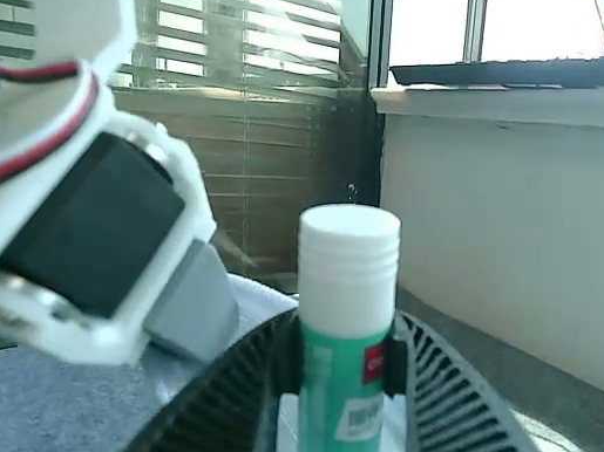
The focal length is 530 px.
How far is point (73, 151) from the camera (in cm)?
11.1
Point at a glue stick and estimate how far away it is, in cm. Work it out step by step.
Location: (346, 356)
Edge pixels: (302, 355), (383, 357)
Apparent size = sqrt((383 - 302)^2 + (357 - 355)^2) = 81 px
Actual size ≈ 1.8 cm
Distance = focal length * actual size / apparent size = 530 * 1.8 / 81 = 11.8 cm
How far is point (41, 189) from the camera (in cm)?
10.6
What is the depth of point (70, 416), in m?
0.40
